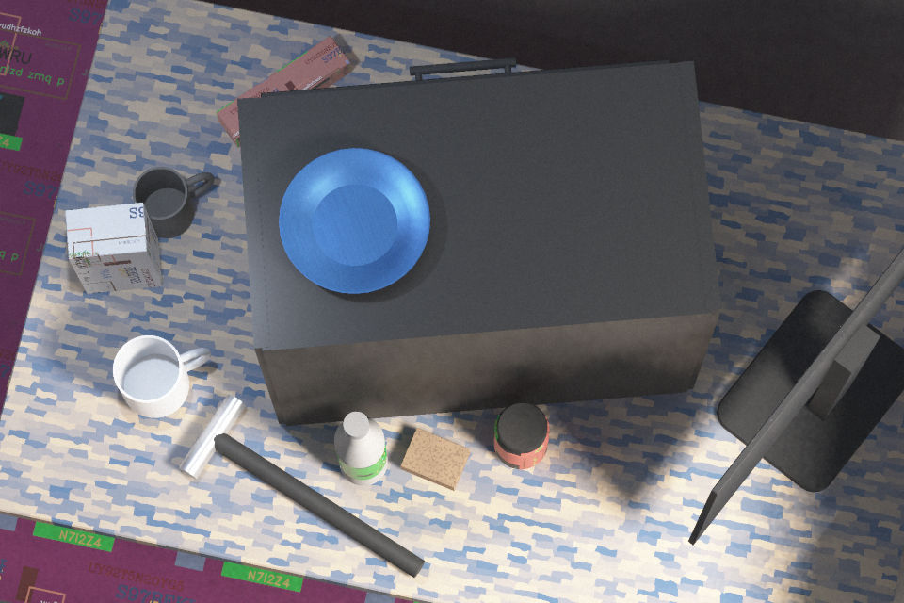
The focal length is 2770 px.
As seen in the photo, which lies farther from the camera: the mug seen at column 169, row 199 or pixel column 90, row 36?

pixel column 90, row 36

What is the true 3D distance from pixel column 299, row 64 to the box seen at column 113, row 248, in m? Number only.

0.38

Can you estimate how far pixel column 629, row 120 is from the mug seen at column 169, row 199, in m? Number only.

0.69

Depth reading at the box seen at column 113, row 248, in m? Number only.

3.35

How far into the scene is pixel column 899, row 62, counting from the camera, in m? Number only.

3.77

Range to pixel column 299, row 64, in m? Number only.

3.54

Estimate the distance from the camera to pixel column 629, row 120. Answer in m. Number only.

3.13

Based on this photo, what's the distance between pixel column 90, row 36 and pixel column 157, row 356, in m? Number only.

1.22

